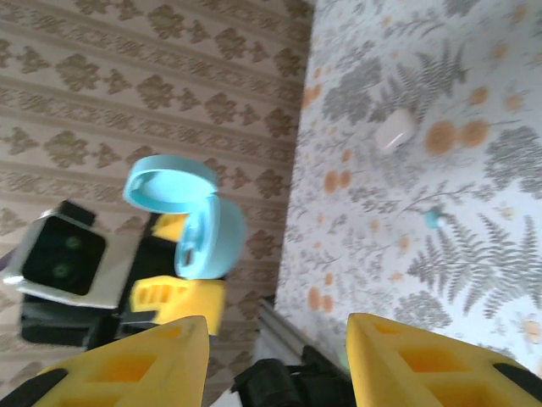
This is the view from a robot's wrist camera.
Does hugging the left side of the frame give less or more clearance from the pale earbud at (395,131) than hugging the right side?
more
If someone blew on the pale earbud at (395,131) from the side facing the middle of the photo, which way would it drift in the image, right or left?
right
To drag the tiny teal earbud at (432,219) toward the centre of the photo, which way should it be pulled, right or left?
left
